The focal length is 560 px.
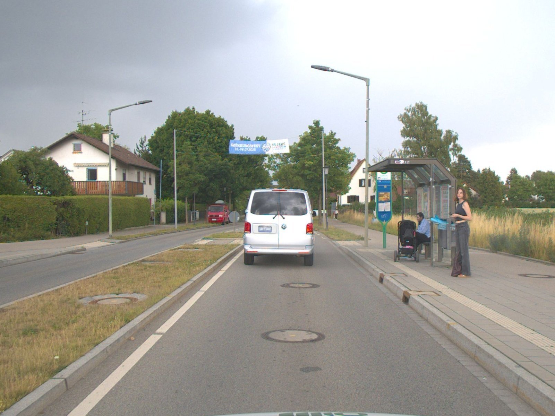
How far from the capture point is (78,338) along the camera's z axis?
628 centimetres

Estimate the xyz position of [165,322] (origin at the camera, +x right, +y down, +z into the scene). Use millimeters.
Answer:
(-1470, 1433, 7419)

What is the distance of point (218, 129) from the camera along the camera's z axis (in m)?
68.8

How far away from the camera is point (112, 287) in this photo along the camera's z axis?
10249mm

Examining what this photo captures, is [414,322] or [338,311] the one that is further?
[338,311]

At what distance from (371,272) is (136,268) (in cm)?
562

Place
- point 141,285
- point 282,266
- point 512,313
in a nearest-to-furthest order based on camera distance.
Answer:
point 512,313 < point 141,285 < point 282,266

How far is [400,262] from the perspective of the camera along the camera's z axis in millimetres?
14114

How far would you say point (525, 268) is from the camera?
13296 mm

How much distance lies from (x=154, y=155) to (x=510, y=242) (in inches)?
2313

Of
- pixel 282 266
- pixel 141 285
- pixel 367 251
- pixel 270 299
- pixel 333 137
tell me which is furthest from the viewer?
pixel 333 137

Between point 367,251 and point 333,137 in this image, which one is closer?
point 367,251

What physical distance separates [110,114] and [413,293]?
22502 mm

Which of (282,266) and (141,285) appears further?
(282,266)

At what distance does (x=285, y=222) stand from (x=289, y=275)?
1689 mm

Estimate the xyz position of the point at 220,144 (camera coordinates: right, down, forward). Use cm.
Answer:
(-689, -736, 6761)

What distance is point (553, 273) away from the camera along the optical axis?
40.7 feet

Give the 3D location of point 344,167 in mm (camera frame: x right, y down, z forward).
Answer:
(6640, -3817, 55451)

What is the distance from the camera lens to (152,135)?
73204 millimetres

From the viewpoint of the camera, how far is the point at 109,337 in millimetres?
6186

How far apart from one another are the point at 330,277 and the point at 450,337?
5.87 metres

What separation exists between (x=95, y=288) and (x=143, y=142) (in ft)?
209

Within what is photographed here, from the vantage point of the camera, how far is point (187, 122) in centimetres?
6736
